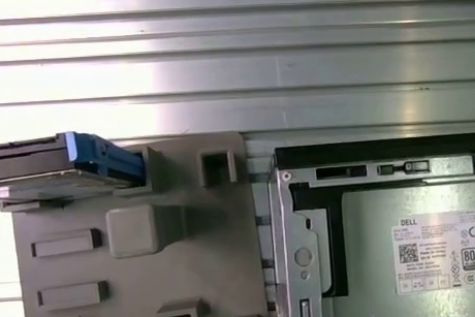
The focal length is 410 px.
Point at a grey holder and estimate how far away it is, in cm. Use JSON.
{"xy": [134, 281], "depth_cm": 36.6}
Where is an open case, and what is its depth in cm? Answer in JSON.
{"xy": [290, 250], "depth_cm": 20.6}
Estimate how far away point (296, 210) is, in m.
0.21
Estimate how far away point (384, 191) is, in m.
0.22
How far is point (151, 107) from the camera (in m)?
0.38
